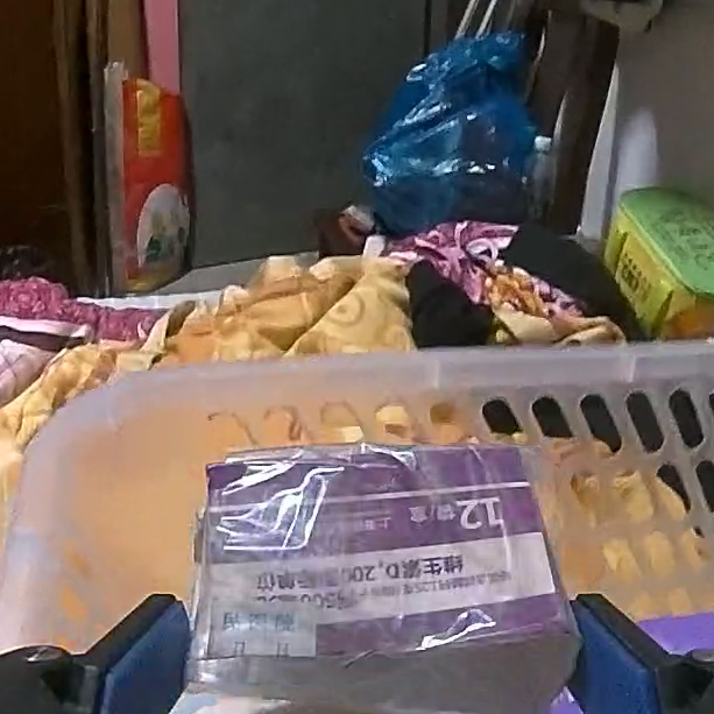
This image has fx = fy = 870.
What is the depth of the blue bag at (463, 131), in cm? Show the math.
True size ≈ 29.8 cm
Opposite edges: (370, 141), (532, 124)
Apparent size = sqrt((532 - 370)^2 + (141 - 124)^2) = 163 px
Distance = focal length * true size / apparent size = 870 * 29.8 / 163 = 159.1 cm
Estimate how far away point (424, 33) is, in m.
2.507
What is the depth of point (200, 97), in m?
2.412
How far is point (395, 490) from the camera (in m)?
0.155
